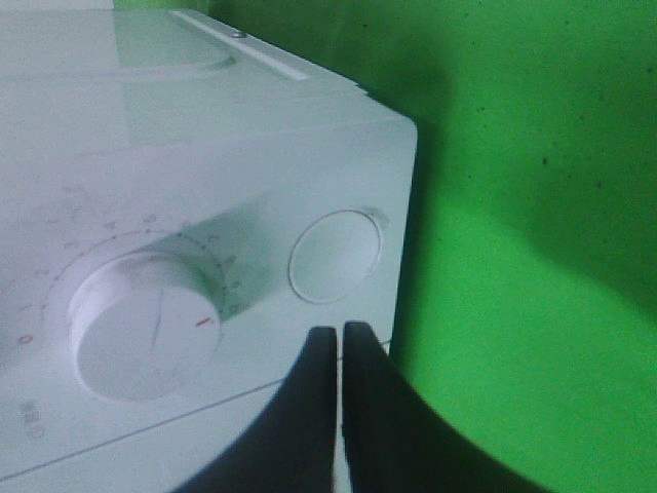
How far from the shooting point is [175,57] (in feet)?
0.70

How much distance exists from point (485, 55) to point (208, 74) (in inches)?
3.96

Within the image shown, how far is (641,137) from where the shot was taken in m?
0.12

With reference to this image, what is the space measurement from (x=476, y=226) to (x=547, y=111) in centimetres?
4.5

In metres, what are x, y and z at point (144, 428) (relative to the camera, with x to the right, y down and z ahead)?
(-0.060, 0.065, 0.168)

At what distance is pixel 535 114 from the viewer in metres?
0.14

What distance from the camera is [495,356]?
17.2 cm

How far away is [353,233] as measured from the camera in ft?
0.54

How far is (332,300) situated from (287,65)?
0.11m

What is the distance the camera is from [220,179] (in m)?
0.14

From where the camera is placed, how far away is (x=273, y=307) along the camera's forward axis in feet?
0.54

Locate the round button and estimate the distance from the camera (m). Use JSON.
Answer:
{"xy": [334, 258], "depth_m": 0.166}

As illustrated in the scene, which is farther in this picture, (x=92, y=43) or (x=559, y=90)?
(x=92, y=43)

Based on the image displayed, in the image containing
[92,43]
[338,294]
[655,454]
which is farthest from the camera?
[92,43]

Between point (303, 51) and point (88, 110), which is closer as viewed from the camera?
point (88, 110)

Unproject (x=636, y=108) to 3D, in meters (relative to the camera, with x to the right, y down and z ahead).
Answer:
(0.071, -0.028, 0.120)

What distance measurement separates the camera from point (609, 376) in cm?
13.6

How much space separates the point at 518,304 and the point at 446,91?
7.4cm
